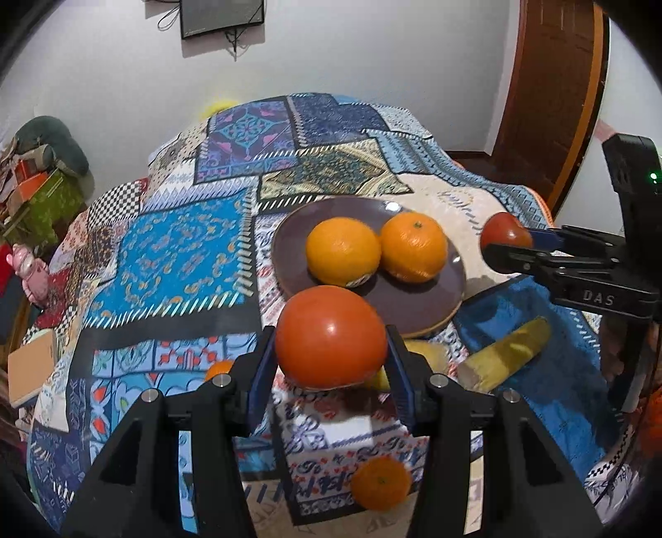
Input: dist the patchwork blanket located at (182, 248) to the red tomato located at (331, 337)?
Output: 9.9 inches
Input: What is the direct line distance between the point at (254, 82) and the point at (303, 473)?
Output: 56.9 inches
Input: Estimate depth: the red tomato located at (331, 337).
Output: 3.4 inches
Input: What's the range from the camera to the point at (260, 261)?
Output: 9.7 inches
